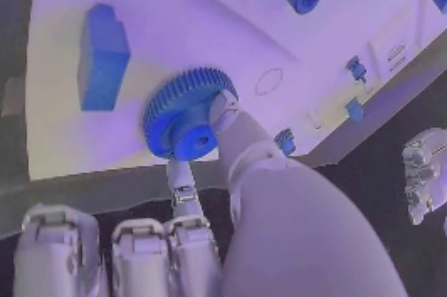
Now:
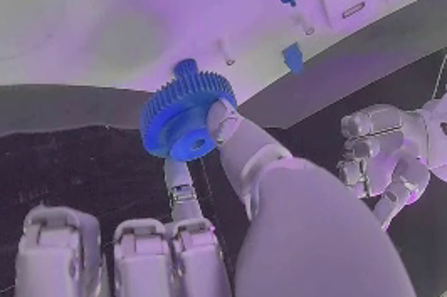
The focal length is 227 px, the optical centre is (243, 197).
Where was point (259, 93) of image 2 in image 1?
[324, 140]
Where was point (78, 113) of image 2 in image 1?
[199, 182]
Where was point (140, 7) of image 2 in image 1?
[268, 102]
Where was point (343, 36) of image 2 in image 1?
[388, 80]
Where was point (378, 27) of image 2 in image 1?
[414, 63]
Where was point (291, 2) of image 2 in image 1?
[362, 79]
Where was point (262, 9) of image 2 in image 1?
[338, 84]
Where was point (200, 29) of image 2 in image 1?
[298, 108]
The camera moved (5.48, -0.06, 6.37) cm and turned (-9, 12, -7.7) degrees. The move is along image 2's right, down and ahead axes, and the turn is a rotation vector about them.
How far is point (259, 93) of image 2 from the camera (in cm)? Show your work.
Same point in image 1: (324, 140)
Lens distortion: too large to triangulate
Estimated depth ≈ 33.7 cm
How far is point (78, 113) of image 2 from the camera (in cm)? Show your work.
Same point in image 1: (199, 182)
Lens distortion: too large to triangulate
Estimated depth ≈ 17.0 cm
